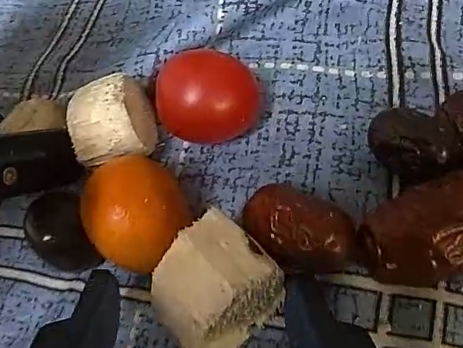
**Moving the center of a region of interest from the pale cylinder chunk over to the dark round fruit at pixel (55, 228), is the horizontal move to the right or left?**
left

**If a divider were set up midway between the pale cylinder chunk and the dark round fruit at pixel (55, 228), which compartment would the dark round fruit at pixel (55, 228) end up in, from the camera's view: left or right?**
left

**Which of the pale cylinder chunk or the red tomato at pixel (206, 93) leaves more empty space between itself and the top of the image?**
the pale cylinder chunk

